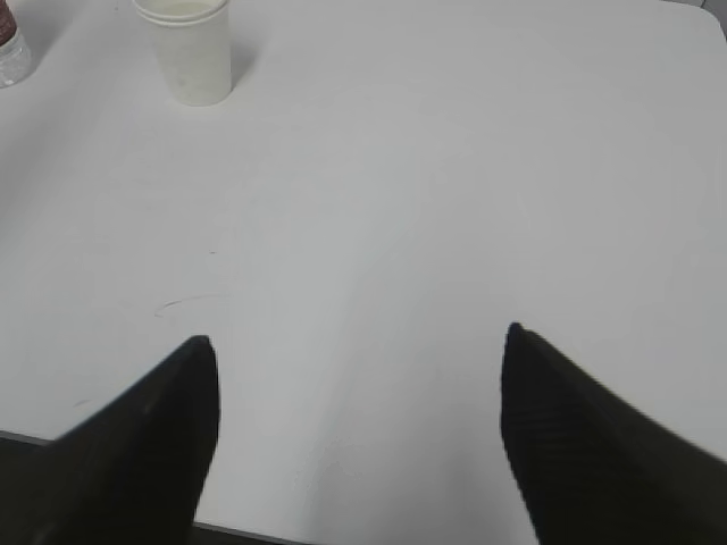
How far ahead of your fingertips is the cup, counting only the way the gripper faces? about 35.0 cm
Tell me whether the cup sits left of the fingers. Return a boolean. true
